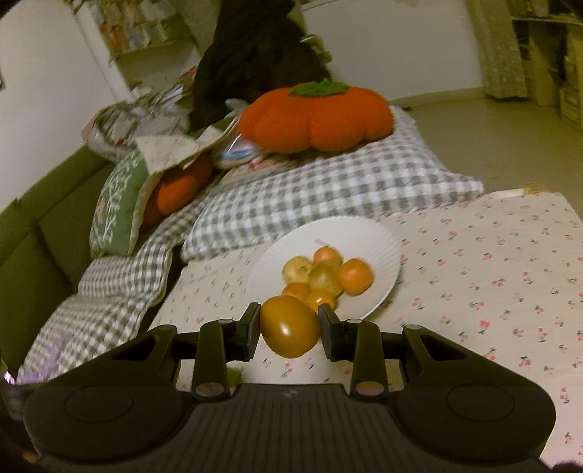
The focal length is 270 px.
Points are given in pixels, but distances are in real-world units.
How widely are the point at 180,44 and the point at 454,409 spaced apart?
8.045 feet

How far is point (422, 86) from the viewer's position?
170.1 cm

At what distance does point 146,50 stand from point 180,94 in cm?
66.2

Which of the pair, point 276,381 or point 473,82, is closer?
point 276,381

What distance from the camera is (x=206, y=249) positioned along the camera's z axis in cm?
55.1

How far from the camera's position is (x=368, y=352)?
0.243ft

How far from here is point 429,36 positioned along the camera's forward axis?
138.4 centimetres

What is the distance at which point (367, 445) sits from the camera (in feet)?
0.127

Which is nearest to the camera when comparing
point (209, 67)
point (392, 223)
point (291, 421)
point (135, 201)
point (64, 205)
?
point (291, 421)

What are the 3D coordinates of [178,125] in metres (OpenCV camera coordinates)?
(-0.449, -0.496, 0.956)

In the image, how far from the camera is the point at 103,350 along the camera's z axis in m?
0.401

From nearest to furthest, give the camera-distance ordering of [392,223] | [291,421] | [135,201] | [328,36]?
[291,421], [392,223], [135,201], [328,36]

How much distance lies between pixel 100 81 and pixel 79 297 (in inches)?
52.06

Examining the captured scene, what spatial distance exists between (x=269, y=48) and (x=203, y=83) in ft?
1.120

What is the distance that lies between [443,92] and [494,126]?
69.4cm

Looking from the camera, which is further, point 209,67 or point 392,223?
point 209,67

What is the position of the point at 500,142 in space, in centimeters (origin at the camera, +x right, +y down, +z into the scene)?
(115.9, -57.6, 106.2)

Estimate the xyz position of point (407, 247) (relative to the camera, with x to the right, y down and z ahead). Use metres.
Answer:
(0.171, 0.000, 0.366)

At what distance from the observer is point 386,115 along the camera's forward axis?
1.665ft

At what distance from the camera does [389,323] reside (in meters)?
0.294

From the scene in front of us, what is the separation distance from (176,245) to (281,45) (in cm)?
96.8

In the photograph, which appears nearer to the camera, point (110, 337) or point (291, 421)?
point (291, 421)

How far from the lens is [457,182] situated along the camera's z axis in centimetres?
37.9
